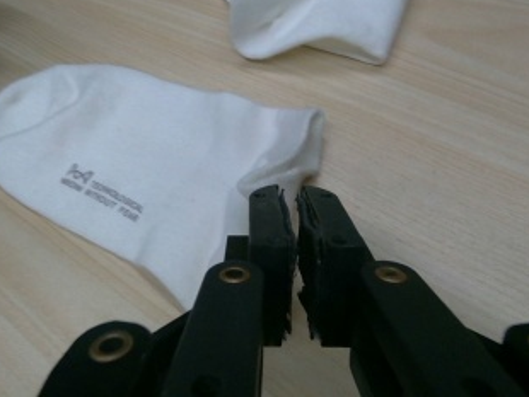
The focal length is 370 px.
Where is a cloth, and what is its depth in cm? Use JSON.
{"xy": [342, 21], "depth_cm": 15.8}
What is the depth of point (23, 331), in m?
0.135
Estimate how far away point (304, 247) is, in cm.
8.5
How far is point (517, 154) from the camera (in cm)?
13.6
